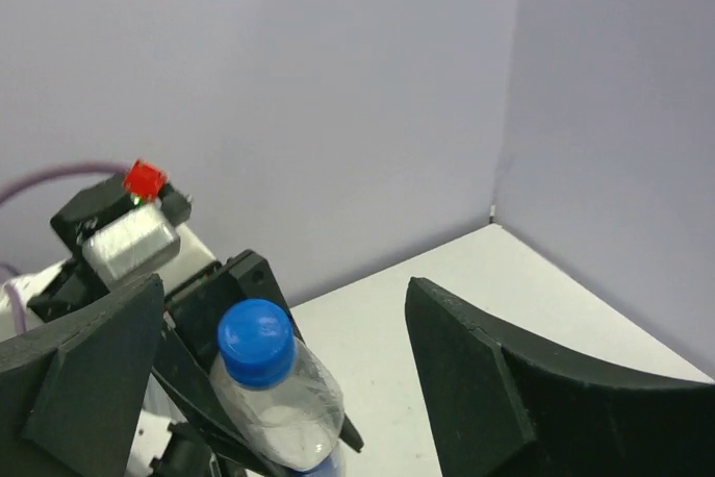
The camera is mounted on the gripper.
Am I right that the blue cap at (254, 333) is wider than 40 mm? Reply YES or NO.
NO
How wide should I open the fingers to get around the red connector (millimetres)? Leave out the unit.
18
Compare the depth of the blue cap at (254, 333) and the red connector. Which is farther?
red connector
what is distance between the blue cap at (254, 333) and the red connector at (147, 177)
Report lengths in millimetres. Leave out the unit.
108
